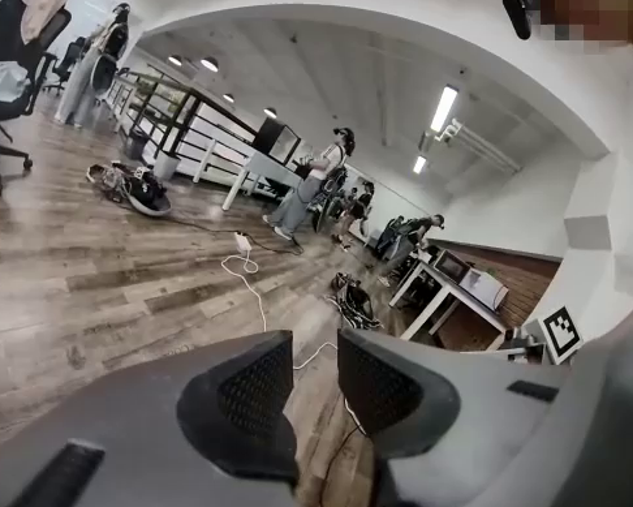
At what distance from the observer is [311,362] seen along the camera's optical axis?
1026 millimetres

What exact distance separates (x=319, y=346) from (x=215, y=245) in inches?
40.85

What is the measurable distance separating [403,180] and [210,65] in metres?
6.755

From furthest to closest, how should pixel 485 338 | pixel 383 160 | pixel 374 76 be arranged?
1. pixel 383 160
2. pixel 374 76
3. pixel 485 338

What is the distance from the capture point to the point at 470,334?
1.786 meters

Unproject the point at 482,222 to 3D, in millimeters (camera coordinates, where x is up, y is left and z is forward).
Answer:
(452, -2790, 2707)

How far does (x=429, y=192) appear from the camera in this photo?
5.660m

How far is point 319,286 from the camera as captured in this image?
1.947 meters

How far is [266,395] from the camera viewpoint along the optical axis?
0.272ft

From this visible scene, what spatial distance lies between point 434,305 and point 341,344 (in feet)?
5.527

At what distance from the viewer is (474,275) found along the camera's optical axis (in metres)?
1.753

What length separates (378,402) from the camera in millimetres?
74

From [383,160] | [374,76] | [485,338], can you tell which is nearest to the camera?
[485,338]

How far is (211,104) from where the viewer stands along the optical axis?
6.077 feet

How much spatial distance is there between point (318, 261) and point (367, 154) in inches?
203.43

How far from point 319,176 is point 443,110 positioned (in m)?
2.324

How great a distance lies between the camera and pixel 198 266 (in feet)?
3.638

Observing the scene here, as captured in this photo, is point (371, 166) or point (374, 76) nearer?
point (374, 76)

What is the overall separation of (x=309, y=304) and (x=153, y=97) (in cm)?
358.4

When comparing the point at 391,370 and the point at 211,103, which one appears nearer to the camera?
the point at 391,370

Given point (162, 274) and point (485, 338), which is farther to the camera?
point (485, 338)

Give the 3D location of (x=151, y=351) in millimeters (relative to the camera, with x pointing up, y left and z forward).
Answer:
(-371, 588, 562)

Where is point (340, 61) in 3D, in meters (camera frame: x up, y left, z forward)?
(3.756, -0.492, 2.815)
